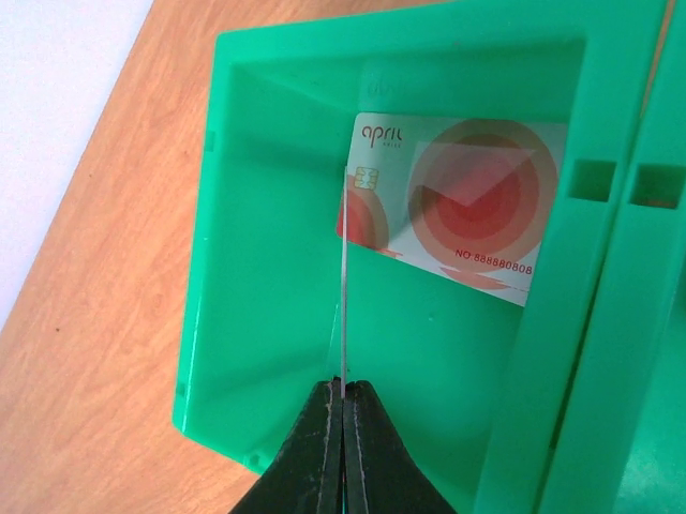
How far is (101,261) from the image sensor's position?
1.202 ft

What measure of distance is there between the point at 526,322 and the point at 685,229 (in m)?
0.028

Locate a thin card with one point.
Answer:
[344,300]

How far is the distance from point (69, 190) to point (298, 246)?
347mm

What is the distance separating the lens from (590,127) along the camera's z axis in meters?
0.072

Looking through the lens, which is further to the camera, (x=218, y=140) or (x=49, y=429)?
(x=49, y=429)

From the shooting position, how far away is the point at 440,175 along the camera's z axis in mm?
156

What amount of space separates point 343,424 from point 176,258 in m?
0.250

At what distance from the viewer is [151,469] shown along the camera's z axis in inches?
12.65

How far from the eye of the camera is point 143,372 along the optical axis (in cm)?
32.5

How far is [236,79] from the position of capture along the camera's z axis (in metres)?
0.134

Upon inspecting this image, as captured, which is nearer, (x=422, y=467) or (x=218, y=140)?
(x=218, y=140)

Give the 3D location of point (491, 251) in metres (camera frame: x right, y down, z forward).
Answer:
(0.053, -0.001, 0.146)

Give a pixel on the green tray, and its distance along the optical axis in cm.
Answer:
[268,214], 15.7 cm

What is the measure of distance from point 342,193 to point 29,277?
1.548 feet

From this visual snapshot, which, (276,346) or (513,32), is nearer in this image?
(513,32)

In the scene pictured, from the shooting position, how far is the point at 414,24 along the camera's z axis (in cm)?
9.4

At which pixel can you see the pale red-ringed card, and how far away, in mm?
(461,214), 152 mm

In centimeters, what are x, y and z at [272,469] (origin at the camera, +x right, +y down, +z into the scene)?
(-0.9, 3.0, 5.8)

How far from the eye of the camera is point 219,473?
10.58 inches
